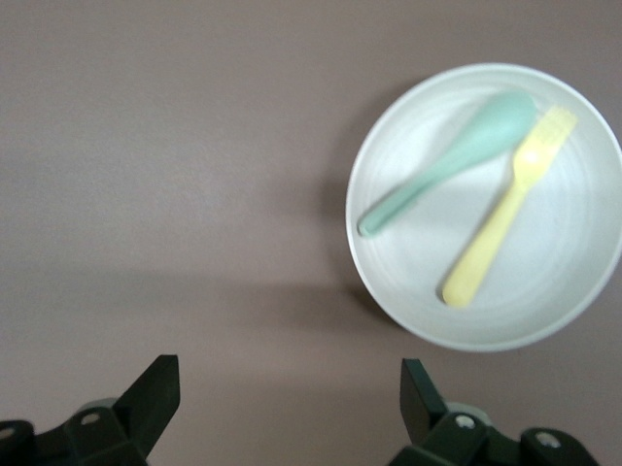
How much do I need to move up or down, in my own frame, to center the gripper on the plate seen at [573, 282], in millimeters? It may not be in the frame, in which case answer "missing". Answer: up by 18 millimeters
